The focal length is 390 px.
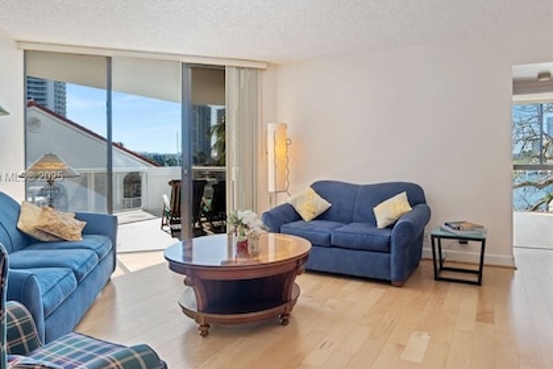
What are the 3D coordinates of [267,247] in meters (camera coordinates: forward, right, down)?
(3.06, -0.05, 0.49)

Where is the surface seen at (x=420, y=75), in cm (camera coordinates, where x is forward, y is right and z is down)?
(441, 173, -129)

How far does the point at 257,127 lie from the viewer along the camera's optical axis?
5.48 m

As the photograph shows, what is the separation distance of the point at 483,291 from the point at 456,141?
1.74m

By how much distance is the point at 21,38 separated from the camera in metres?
4.49

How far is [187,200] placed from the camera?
5.36 metres

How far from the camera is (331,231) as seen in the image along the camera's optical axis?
3.95 meters

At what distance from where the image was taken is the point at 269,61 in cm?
536

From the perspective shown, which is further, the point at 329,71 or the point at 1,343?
the point at 329,71

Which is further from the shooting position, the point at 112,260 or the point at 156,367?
the point at 112,260

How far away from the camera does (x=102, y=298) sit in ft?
11.6

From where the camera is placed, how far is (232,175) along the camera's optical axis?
5431mm

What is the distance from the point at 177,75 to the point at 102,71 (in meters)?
0.88

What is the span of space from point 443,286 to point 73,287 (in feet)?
9.81

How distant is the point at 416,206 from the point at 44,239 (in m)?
3.53

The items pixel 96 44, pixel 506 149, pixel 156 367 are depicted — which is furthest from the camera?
pixel 96 44

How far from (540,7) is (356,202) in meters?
2.63

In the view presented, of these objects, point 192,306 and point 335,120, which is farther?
point 335,120

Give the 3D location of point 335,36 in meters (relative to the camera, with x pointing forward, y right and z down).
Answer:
(4.23, 0.67, -1.65)

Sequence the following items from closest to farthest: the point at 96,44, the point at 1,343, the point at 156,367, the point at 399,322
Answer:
the point at 1,343, the point at 156,367, the point at 399,322, the point at 96,44

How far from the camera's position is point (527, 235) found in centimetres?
555

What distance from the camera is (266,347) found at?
8.12ft

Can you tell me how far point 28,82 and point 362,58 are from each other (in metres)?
3.96
